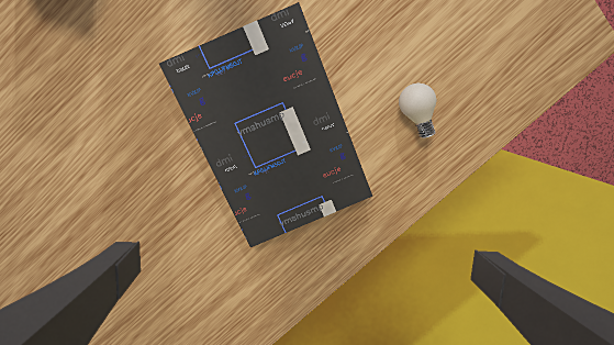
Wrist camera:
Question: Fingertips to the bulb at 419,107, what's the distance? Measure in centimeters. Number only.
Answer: 27.3

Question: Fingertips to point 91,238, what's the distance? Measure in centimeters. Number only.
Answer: 35.8

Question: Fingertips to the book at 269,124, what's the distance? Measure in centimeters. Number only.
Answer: 24.9

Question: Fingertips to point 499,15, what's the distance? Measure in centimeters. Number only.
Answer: 37.3

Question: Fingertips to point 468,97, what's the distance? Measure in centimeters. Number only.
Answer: 34.2

